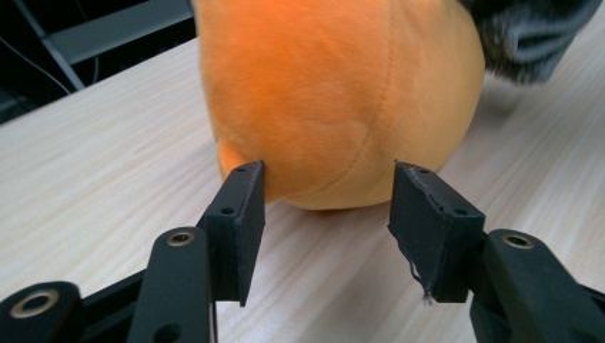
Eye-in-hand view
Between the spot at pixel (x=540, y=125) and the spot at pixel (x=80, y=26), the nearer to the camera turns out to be the spot at pixel (x=540, y=125).
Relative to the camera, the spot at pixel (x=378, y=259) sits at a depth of 14.0 cm.
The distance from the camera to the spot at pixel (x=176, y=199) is 18.9 cm.
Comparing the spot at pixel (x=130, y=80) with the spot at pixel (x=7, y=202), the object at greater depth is the spot at pixel (x=130, y=80).
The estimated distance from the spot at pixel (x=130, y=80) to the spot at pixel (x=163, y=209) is 21.6 cm.
